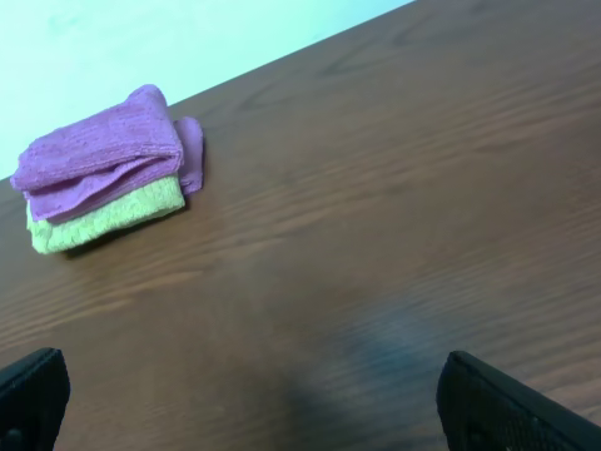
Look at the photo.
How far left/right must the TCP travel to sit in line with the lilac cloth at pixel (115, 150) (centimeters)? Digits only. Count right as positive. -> -11.7
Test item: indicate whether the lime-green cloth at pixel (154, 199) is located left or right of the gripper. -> left
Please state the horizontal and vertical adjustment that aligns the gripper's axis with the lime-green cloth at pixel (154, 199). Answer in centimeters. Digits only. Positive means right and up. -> [-8.6, -7.0]
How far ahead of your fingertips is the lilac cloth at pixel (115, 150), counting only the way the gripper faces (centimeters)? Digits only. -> 28.1
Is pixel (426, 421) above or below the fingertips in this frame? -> below
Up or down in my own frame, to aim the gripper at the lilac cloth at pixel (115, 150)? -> down
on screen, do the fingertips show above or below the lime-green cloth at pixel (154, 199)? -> below
